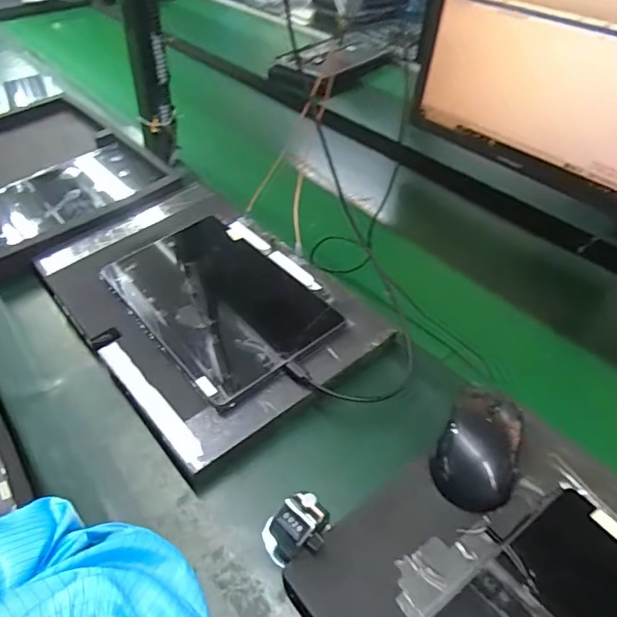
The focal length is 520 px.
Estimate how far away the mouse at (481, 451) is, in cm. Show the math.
Endpoints: (475, 389), (475, 513)
True size ≈ 10.4 cm
Apparent size = 513 − 389 = 124 px
Distance from the camera = focal length × true size / apparent size = 520 × 10.4 / 124 = 43.6 cm
